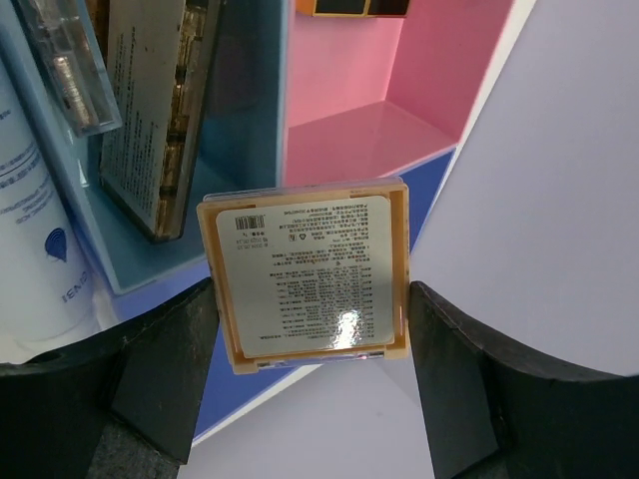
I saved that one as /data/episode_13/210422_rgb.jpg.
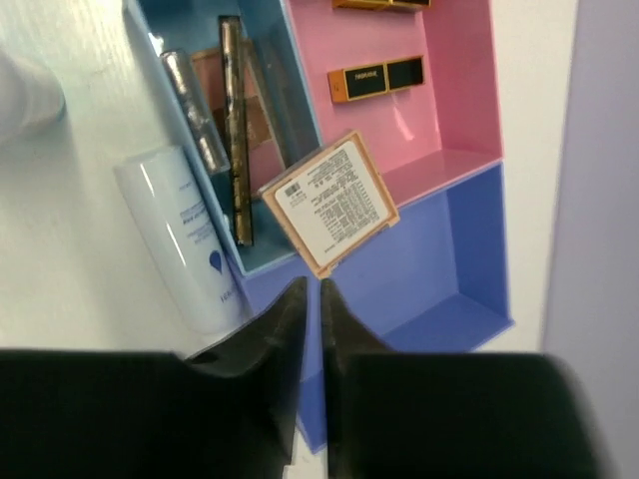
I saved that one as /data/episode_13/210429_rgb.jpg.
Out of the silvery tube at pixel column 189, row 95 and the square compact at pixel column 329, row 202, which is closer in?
the silvery tube

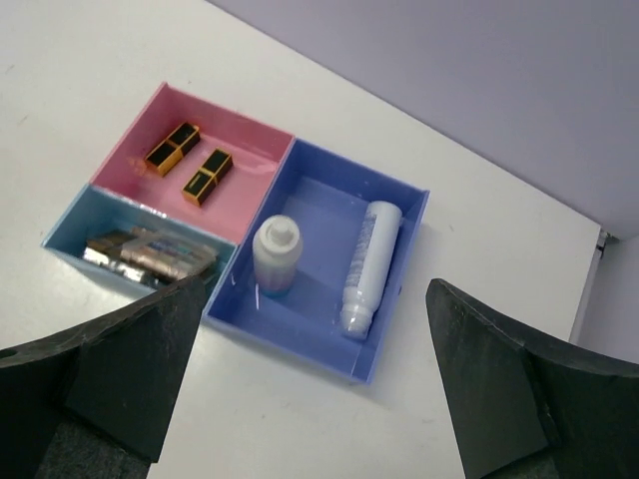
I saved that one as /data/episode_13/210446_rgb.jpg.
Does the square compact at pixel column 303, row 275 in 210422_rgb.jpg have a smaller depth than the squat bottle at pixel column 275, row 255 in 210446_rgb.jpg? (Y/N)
Y

